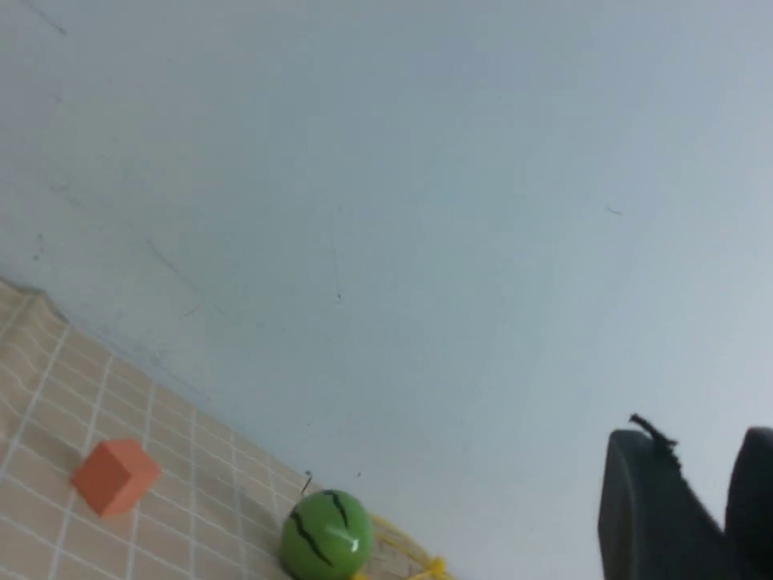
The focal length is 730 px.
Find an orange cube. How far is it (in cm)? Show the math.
Location: (118, 472)
Edge pixels: (92, 452), (139, 499)
Size in pixels = √((139 − 92)² + (499 − 452)²) = 66 px
Actual size ≈ 4.5 cm
Distance from the camera = focal length × actual size / size in pixels = 730 × 4.5 / 66 = 49.8 cm
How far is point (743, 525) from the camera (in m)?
0.108
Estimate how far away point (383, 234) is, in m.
0.767
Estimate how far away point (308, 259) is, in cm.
75.9
